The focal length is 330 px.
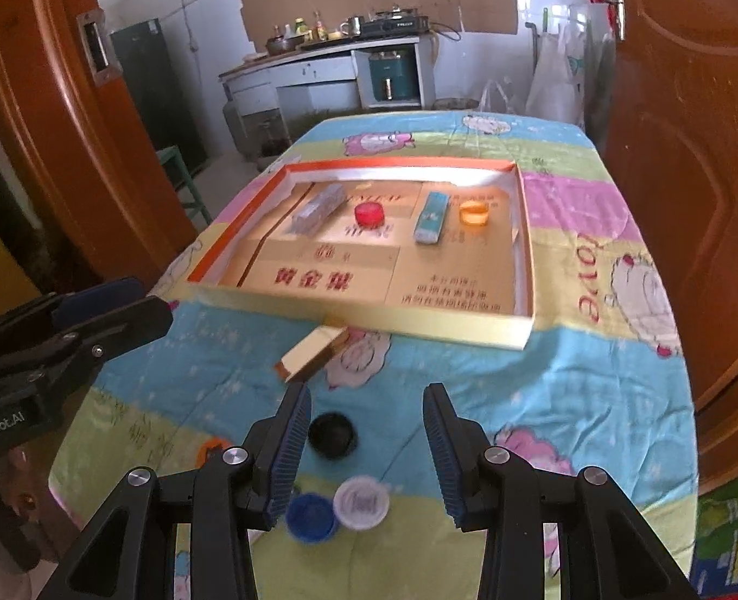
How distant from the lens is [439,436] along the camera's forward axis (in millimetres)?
94

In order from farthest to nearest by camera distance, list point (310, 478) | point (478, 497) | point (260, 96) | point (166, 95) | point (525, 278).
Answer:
point (166, 95), point (260, 96), point (525, 278), point (310, 478), point (478, 497)

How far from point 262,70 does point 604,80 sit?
5.787ft

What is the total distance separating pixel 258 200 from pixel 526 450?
0.38m

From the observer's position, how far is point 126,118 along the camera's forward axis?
26.4 centimetres

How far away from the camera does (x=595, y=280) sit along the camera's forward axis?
24.7 cm

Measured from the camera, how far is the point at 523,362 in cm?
21.0

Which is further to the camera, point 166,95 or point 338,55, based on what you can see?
point 166,95

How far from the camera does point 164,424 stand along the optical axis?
0.22 m

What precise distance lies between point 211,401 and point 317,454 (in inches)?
3.96

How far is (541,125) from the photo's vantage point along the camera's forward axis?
49.7 cm

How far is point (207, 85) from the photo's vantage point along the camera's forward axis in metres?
2.11

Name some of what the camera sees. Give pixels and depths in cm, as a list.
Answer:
- cartoon-print cloth (565, 395): 18.9 cm

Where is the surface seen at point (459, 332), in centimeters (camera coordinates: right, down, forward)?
(6.2, 2.2, 22.2)

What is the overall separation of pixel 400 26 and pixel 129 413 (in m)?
1.70

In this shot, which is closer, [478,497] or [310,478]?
[478,497]

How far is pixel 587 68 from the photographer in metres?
0.98

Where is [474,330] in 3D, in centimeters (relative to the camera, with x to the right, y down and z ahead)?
(7.0, 2.0, 21.6)
